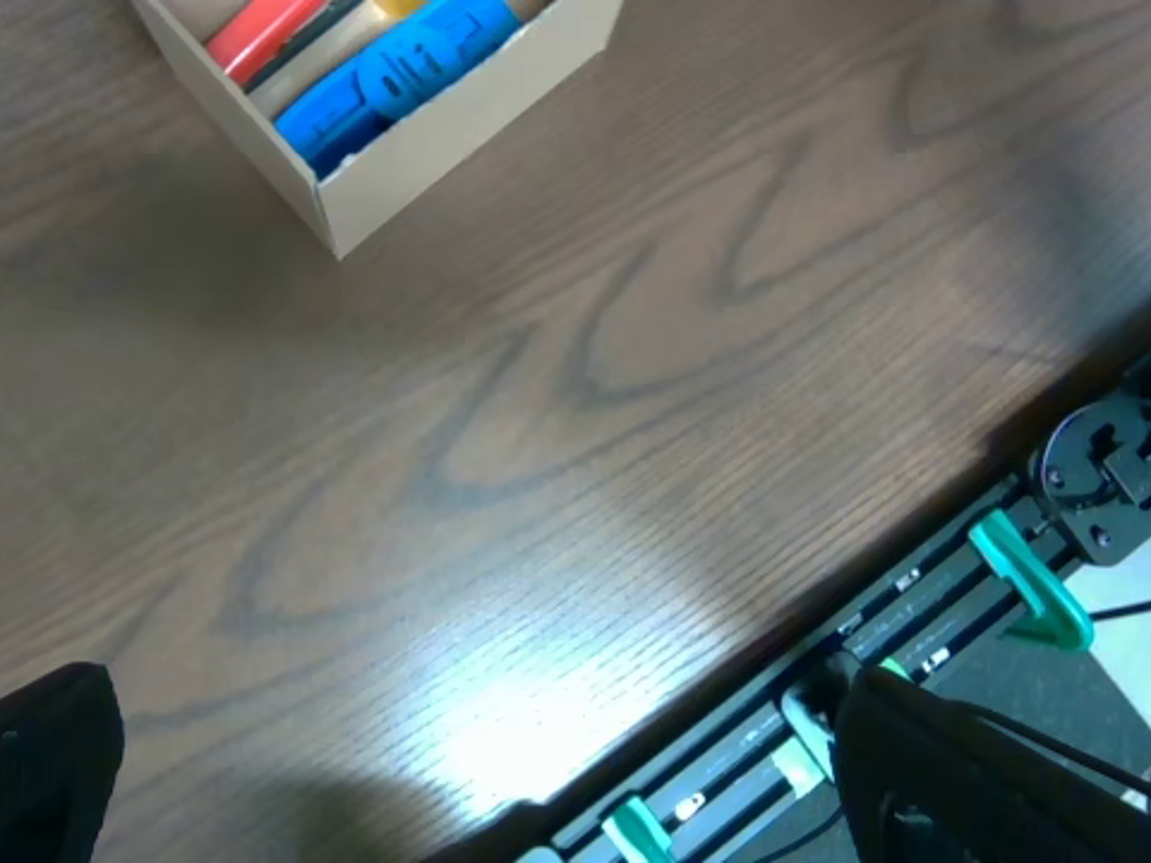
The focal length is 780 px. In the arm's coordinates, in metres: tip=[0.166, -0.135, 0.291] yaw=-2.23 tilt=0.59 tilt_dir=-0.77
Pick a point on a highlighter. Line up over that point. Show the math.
Highlighter: at (430, 49)
Going straight down, the gripper lands at: (426, 575)
Error right in the image ≈ -0.002 m
Error up in the image ≈ 0.263 m
Image right, in the arm's axes = (cos(yaw), sin(yaw)) = (cos(-2.23), sin(-2.23)) = (-0.612, -0.790)
Image up, in the arm's axes = (-sin(yaw), cos(yaw)) = (0.790, -0.612)
Move = error right * image right + error up * image up = -0.002 * (-0.612, -0.790) + 0.263 * (0.790, -0.612) = (0.209, -0.159) m
New position = tip + move = (0.166, -0.135) + (0.209, -0.159) = (0.375, -0.294) m
Length of the move = sqrt(0.209^2 + (-0.159)^2) = 0.263 m
Lined up before moving (within 0.02 m)? 0.263 >= 0.02, so no
